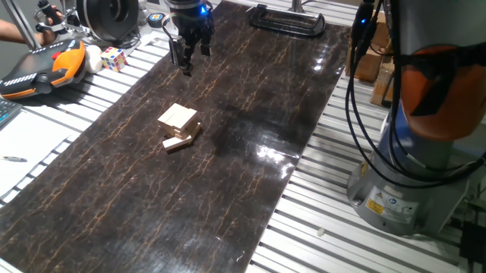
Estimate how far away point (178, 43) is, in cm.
72.0
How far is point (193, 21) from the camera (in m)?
0.716
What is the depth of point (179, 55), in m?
0.738
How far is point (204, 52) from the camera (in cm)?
85.9
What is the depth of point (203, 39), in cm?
83.1
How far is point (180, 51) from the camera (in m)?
0.734
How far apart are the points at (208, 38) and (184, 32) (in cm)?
9.8
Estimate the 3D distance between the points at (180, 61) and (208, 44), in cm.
11.7
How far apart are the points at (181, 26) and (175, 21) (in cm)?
1.8
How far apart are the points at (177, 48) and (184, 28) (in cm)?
4.3
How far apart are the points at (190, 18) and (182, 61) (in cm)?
9.3
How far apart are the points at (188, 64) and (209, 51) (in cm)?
9.0
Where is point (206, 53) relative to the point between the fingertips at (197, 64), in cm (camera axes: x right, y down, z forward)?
2.1, -3.1, 2.2
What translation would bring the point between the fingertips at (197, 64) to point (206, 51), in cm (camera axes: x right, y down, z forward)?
2.0, -3.5, 1.7
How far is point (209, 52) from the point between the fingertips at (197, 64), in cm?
4.5
